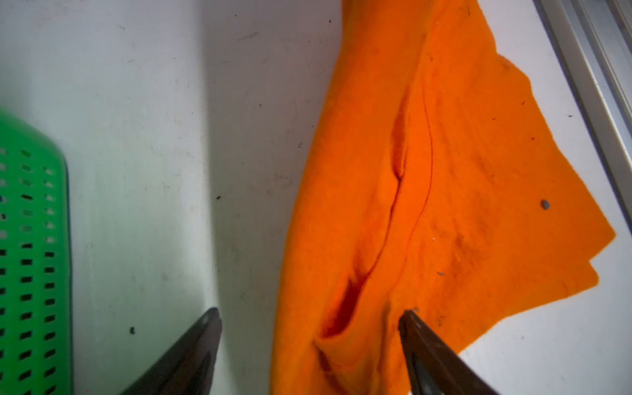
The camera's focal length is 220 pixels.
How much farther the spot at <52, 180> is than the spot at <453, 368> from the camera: 5.9 cm.
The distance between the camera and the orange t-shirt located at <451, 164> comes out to 13.3 cm.
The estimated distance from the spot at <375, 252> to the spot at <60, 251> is 17.0 cm.
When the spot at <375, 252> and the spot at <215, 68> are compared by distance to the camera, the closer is the spot at <375, 252>.
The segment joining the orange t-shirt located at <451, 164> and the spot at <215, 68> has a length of 16.8 cm.
